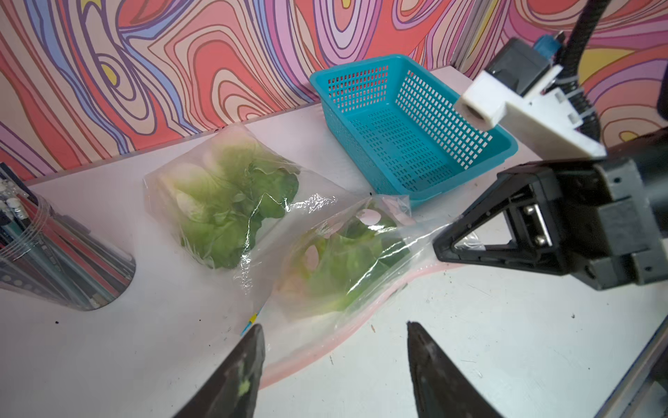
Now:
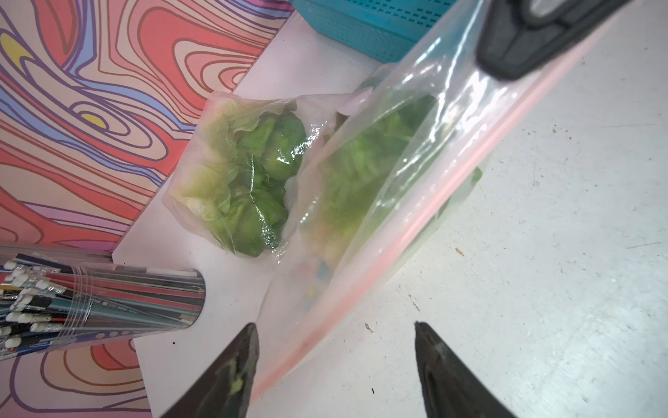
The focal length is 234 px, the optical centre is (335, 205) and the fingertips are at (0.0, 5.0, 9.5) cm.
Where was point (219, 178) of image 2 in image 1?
[219, 191]
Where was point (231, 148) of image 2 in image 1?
[243, 177]
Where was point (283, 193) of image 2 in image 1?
[259, 227]
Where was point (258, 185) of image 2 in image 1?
[248, 213]
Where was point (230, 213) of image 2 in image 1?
[219, 223]
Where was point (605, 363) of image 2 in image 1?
out of view
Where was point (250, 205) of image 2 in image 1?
[233, 224]
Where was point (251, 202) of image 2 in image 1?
[237, 223]
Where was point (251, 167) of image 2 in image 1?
[250, 197]
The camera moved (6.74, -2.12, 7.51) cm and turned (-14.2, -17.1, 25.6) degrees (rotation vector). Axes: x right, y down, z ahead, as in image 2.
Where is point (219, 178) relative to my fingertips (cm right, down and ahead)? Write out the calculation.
Same point in image 1: (219, 191)
Lens distortion: small
Corrected for the turn = (219, 191) rotated by (14.2, 17.1, -25.6) degrees = (286, 171)
Disparity in x = 286 - 219 = 67 px
Pixels from centre = 286 - 335 = -49 px
Depth = (focal length * move right - pixels from centre * move ahead) / disparity = (234 * 6.74 - (-49) * 7.51) / 67 = (1577.16 - (-367.99)) / 67 = 1945.15 / 67 = 29.0 cm
Right of the camera ≈ -14.4 cm
Down from the camera ≈ -3.1 cm
Offset = (right, down, depth) - fingertips = (-14.4, -3.1, 29.0) - (0.0, 5.0, 9.5) = (-14.4, -8.1, 19.5) cm
Is that point where the fingertips would close? no
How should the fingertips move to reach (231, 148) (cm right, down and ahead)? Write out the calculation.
Same point in image 1: (243, 177)
Lens distortion: small
Corrected for the turn = (243, 177) rotated by (14.2, 17.1, -25.6) degrees = (298, 148)
Disparity in x = 298 - 231 = 67 px
Pixels from centre = 298 - 335 = -37 px
Depth = (focal length * move right - pixels from centre * move ahead) / disparity = (234 * 6.74 - (-37) * 7.51) / 67 = (1577.16 - (-277.87)) / 67 = 1855.03 / 67 = 27.7 cm
Right of the camera ≈ -12.4 cm
Down from the camera ≈ -6.3 cm
Offset = (right, down, depth) - fingertips = (-12.4, -6.3, 27.7) - (0.0, 5.0, 9.5) = (-12.4, -11.3, 18.2) cm
Is that point where the fingertips would close? no
